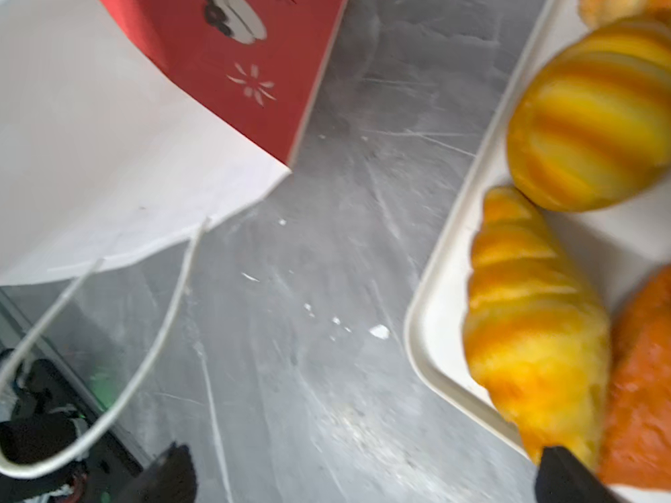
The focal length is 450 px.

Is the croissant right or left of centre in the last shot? right
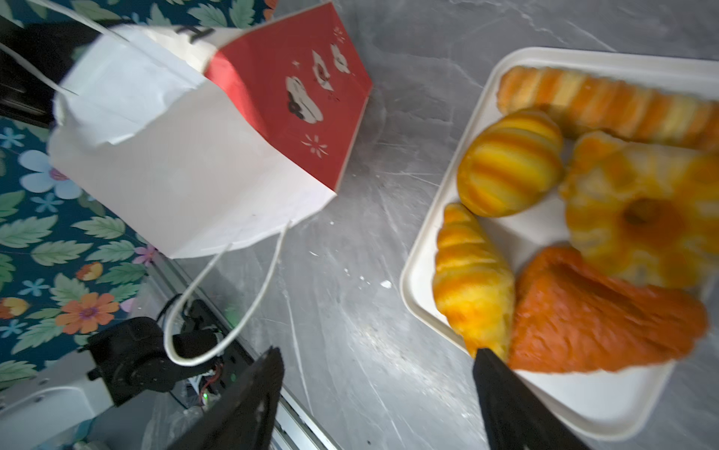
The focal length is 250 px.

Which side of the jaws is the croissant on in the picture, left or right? right
